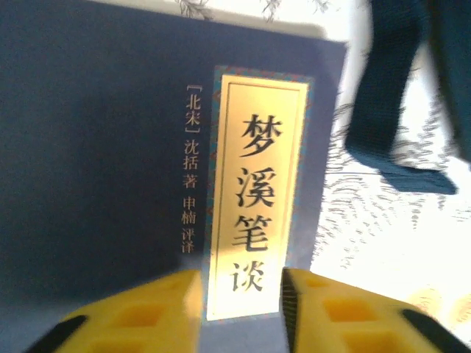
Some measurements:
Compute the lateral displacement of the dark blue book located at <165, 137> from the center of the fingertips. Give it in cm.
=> left 2.5 cm
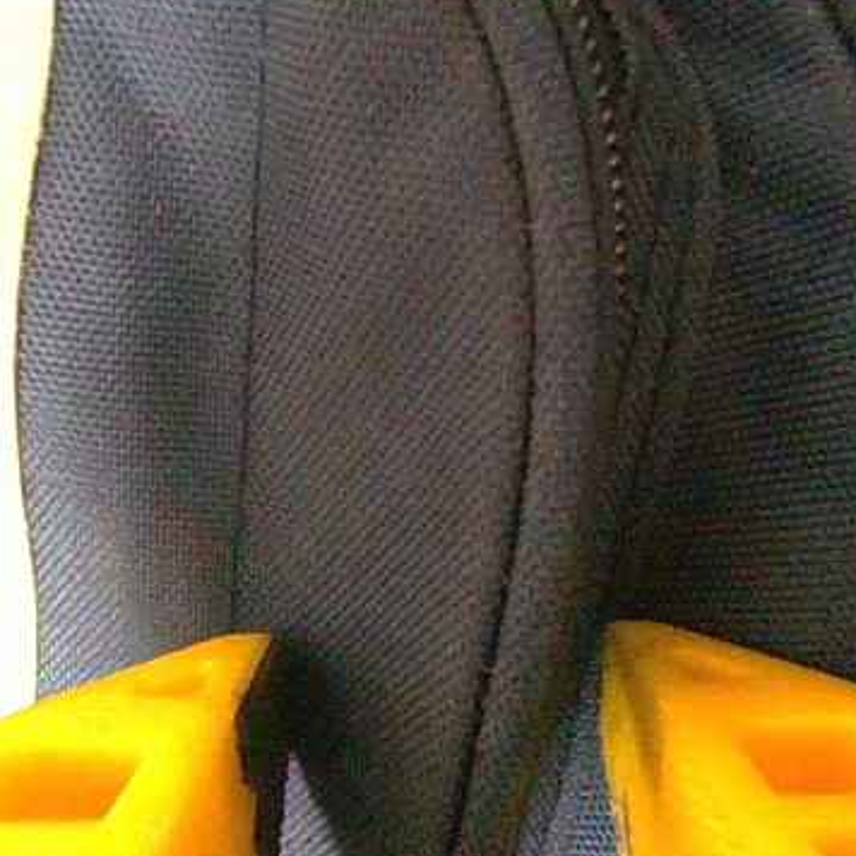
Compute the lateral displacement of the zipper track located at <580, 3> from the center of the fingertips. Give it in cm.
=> right 1.2 cm
